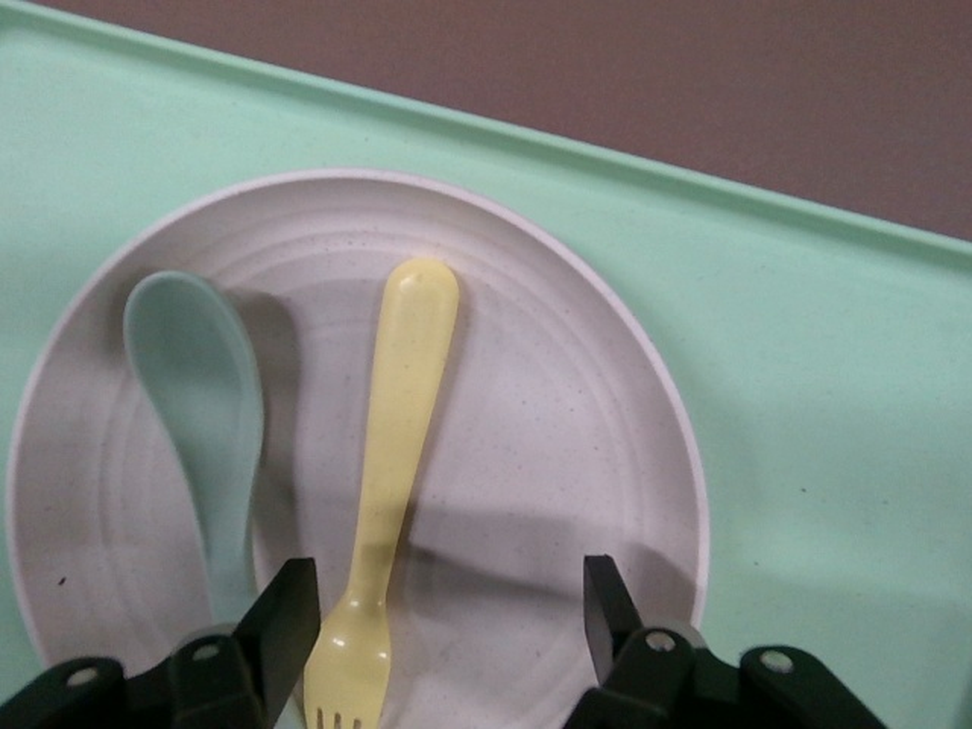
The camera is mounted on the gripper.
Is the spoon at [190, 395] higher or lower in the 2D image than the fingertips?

Higher.

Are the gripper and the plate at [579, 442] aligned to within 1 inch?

No.

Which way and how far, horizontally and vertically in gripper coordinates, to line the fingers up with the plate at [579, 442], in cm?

right 3.7, then up 3.7

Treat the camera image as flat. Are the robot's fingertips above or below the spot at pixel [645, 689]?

Above.

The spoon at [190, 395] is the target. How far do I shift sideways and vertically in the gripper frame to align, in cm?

left 7.7, then up 5.0

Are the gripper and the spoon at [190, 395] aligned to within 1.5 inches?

No.

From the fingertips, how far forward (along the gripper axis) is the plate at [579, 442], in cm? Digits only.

1.1

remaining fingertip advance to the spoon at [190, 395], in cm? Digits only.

1.5

